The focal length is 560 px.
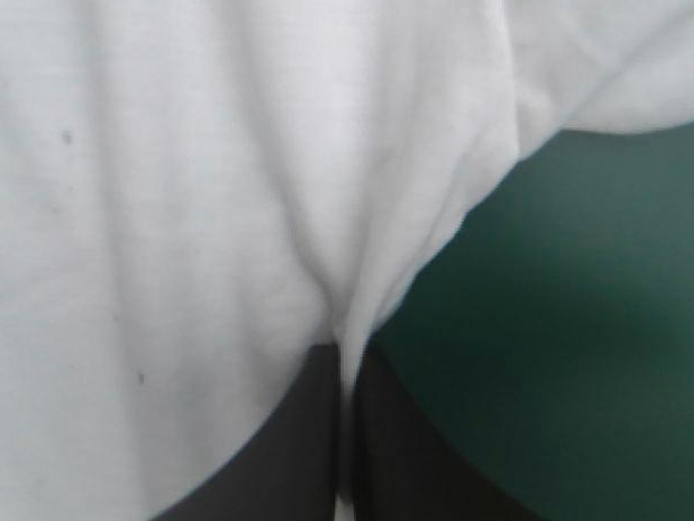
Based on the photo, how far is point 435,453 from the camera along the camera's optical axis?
0.263 ft

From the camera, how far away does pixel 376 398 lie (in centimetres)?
9.5

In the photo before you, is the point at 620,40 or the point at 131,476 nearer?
the point at 620,40

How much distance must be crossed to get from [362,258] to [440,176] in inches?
0.89

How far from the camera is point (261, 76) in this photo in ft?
0.35

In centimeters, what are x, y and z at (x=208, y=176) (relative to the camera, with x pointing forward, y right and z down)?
(11.6, -2.9, -1.7)

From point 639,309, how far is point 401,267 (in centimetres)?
4.8

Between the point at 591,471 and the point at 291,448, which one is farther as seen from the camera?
the point at 591,471

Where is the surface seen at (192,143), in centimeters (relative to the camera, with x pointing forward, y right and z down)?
(11.4, -3.2, -2.4)

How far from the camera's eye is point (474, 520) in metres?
0.06

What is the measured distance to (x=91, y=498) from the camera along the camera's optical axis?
5.69 inches

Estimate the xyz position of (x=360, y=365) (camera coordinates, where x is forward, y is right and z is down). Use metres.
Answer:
(0.108, 0.002, 0.020)

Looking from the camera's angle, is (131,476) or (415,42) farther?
(131,476)

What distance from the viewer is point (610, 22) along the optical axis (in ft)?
0.31

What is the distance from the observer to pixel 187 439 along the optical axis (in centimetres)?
13.4

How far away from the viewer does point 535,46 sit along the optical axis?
10.0 cm

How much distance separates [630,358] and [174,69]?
10.8 cm

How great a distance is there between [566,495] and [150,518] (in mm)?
99

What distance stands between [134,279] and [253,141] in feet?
0.13

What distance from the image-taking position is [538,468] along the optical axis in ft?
0.41

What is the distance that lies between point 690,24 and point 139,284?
116 mm
